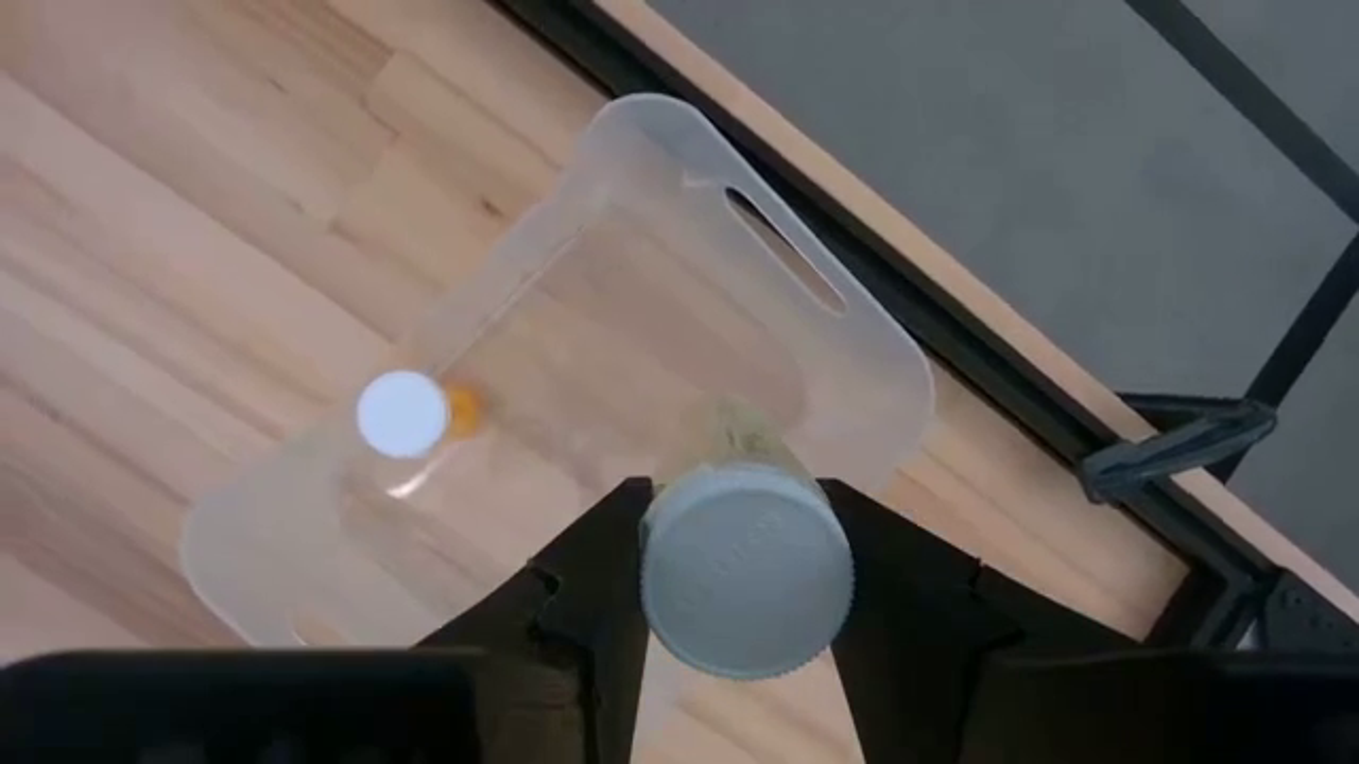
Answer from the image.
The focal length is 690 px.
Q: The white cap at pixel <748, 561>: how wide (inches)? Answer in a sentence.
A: I'd say 1.0 inches.
